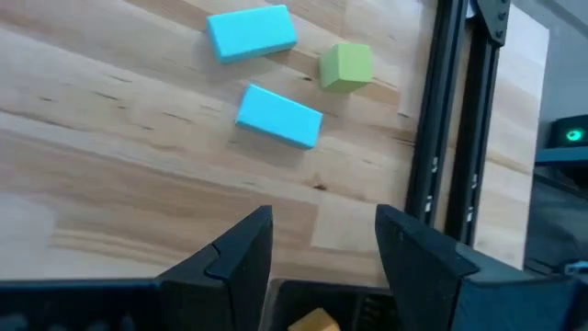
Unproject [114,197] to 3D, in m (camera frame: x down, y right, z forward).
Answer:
(0.020, -0.121, 0.193)

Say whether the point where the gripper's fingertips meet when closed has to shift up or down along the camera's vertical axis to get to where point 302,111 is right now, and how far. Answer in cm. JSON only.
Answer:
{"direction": "up", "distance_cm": 6.1}

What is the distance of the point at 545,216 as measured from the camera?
147.1 cm

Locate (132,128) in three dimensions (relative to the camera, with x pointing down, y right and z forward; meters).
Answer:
(-0.026, -0.112, 0.199)

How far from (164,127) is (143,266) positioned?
0.095m

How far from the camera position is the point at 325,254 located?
0.252 m

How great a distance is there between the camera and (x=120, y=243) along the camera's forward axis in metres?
0.193

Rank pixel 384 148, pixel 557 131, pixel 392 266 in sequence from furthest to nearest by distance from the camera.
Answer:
1. pixel 557 131
2. pixel 384 148
3. pixel 392 266

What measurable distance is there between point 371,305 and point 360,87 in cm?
19.0

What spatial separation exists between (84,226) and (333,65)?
205 millimetres

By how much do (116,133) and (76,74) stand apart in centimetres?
4.3

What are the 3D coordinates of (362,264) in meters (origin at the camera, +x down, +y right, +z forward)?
(0.087, 0.055, 0.266)

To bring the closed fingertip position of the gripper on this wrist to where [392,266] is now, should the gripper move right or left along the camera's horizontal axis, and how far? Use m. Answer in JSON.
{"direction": "right", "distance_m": 0.018}

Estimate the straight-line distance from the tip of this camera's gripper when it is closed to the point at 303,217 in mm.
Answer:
139

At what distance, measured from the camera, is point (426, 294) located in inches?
2.85

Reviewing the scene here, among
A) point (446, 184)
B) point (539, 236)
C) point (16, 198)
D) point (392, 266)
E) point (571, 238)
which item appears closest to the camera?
point (392, 266)

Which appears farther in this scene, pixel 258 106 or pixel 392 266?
pixel 258 106

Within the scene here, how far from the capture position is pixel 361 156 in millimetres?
271

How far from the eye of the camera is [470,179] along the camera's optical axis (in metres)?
0.298

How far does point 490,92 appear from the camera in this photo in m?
0.314

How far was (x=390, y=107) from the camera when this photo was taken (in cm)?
28.5

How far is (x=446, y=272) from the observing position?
2.51 inches

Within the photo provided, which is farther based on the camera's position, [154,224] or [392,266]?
[154,224]

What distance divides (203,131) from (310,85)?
0.096m

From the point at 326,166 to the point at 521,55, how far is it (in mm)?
307

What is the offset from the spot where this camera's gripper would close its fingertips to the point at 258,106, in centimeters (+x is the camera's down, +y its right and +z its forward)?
(-6.2, -4.1, 10.7)

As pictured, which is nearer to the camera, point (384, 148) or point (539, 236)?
point (384, 148)
